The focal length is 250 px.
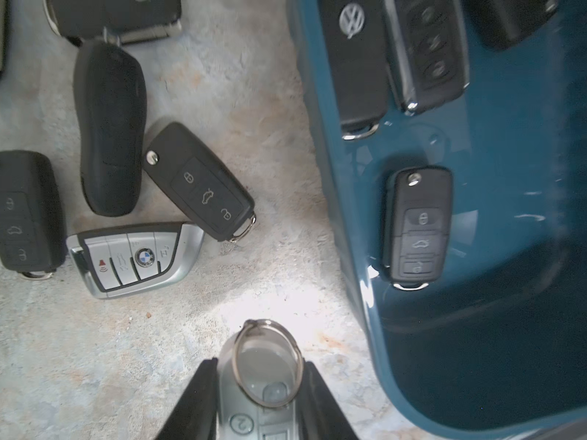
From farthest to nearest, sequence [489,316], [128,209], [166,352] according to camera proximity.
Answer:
[489,316] → [166,352] → [128,209]

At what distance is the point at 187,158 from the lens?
121mm

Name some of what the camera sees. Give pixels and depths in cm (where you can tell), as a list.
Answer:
- desk (33, 362): 13.8 cm
- car key (263, 385): 7.6 cm
- thin steel split ring (267, 362)
- storage box (528, 191): 17.0 cm

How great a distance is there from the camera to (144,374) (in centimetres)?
15.0

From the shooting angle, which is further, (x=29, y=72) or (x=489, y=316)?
(x=489, y=316)

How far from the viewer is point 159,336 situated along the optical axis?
14.8 cm

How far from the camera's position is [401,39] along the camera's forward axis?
0.129 meters

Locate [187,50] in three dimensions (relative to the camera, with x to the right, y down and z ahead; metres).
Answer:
(-0.057, -0.085, 0.128)

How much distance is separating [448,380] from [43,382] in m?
0.250

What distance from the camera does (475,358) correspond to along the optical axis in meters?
0.149

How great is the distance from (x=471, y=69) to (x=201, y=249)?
7.10 inches

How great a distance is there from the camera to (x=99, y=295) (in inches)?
4.99

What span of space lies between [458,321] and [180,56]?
0.735 feet

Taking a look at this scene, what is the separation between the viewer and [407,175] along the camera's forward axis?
14.2 cm

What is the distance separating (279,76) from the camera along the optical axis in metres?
0.138

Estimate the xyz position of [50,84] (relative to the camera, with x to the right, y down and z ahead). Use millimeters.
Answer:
(-131, -69, 119)

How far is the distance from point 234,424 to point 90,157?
12.2cm

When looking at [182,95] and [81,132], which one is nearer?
[81,132]
